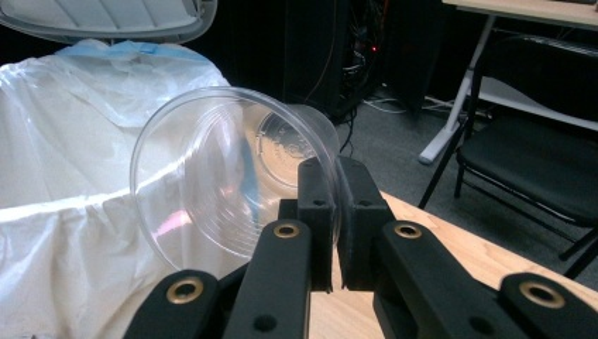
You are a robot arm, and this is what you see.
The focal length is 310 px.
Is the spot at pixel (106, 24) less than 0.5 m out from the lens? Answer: Yes.
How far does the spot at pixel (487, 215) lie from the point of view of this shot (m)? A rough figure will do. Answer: 1.29 m.
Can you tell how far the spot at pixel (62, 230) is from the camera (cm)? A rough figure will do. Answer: 14 cm.
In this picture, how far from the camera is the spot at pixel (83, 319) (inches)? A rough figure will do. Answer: 7 in.
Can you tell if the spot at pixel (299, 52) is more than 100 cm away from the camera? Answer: Yes.
